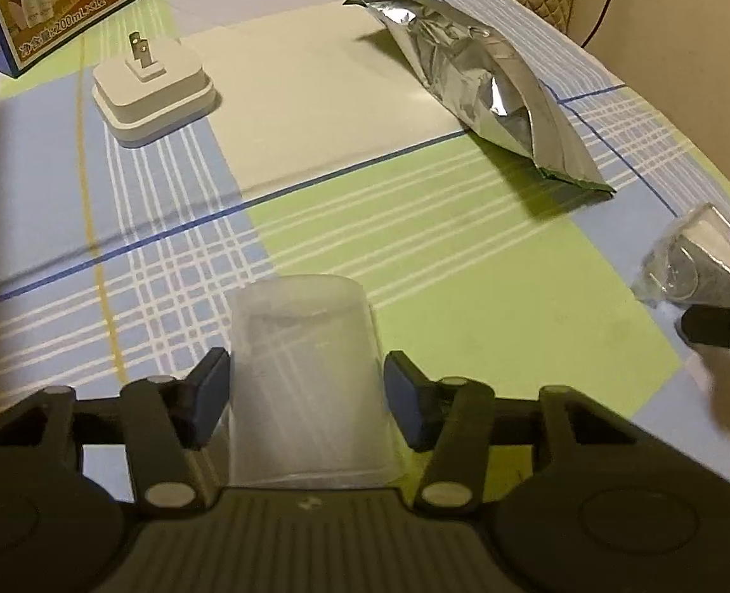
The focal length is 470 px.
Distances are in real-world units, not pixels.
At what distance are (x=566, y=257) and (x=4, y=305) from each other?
270 millimetres

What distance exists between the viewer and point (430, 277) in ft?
0.67

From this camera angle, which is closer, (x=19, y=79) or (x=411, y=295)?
(x=411, y=295)

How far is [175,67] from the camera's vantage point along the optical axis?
22.3 centimetres

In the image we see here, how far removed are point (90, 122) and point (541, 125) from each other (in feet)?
0.83

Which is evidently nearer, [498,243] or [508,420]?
[508,420]

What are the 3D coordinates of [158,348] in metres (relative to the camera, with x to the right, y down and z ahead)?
(-0.082, 0.022, 0.176)

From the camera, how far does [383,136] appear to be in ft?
0.81

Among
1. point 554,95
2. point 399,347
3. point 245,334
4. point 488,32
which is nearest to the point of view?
point 245,334

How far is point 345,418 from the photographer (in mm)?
132

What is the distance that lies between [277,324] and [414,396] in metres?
0.06

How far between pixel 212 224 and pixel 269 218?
2.7 cm

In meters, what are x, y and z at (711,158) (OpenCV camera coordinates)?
(0.635, -0.219, 0.654)

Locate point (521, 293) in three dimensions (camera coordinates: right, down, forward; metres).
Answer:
(0.071, 0.000, 0.205)

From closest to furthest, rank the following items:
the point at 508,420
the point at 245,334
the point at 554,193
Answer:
1. the point at 508,420
2. the point at 245,334
3. the point at 554,193

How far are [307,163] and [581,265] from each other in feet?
0.48

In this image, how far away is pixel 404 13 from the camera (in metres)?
0.24

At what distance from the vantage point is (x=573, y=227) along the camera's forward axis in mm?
227

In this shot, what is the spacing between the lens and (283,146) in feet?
0.78

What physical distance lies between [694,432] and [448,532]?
0.19 meters

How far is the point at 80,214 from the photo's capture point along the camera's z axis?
0.665ft

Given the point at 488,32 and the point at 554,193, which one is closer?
the point at 488,32

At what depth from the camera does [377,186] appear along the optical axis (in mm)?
229
